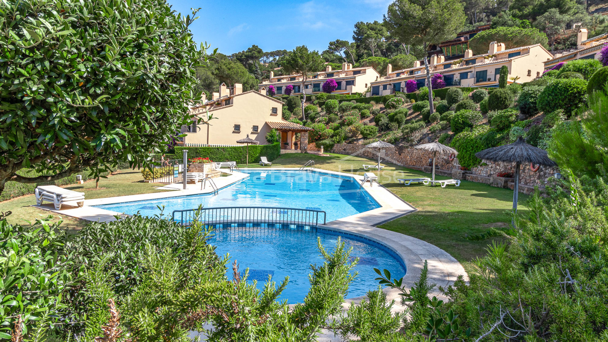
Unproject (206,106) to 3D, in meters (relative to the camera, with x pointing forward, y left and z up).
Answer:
(38.59, 11.57, 7.63)

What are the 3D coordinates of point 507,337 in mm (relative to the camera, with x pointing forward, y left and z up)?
(1999, -1254, -1029)

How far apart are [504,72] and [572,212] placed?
106 ft

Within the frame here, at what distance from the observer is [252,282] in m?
2.35

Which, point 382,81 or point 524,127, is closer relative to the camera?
point 524,127

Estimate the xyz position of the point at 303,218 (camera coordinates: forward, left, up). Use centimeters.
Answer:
(1444, 1, -213)

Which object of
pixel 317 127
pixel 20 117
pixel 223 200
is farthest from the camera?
pixel 317 127

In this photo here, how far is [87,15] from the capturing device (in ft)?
9.59

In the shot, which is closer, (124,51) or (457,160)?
(124,51)

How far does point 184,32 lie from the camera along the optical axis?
13.6 feet

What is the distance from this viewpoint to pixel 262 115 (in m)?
38.2

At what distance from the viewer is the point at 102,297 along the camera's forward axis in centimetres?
236

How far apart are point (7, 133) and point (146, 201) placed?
13452mm

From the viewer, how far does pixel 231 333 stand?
2.04 m

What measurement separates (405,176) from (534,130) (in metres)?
8.68

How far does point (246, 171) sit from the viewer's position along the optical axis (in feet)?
90.9

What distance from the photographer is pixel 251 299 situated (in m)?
2.12

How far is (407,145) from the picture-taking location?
31.1 meters

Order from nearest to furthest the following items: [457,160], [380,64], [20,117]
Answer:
[20,117], [457,160], [380,64]

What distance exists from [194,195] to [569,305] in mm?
16977

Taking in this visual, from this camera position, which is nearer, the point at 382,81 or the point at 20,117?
the point at 20,117

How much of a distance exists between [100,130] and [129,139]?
0.99 ft

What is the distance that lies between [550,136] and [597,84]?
167 inches
